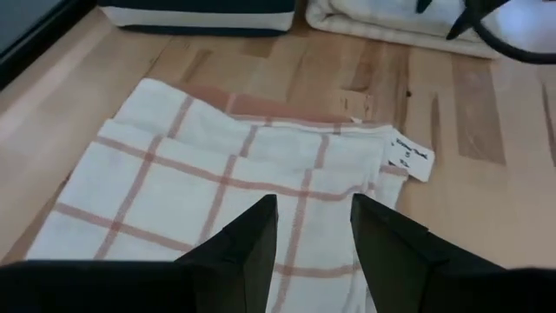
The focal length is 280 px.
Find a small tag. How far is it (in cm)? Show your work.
Position in the image: (411, 160)
Edge pixels: (388, 144), (431, 169)
Span in pixels = √((431 − 388)² + (169 − 144)²) = 50 px
Actual span ≈ 4.5 cm
Distance = focal length × actual span ÷ span in pixels = 280 × 4.5 ÷ 50 = 25.2 cm
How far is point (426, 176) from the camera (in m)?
0.258
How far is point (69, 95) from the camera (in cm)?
30.5
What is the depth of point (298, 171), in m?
0.258
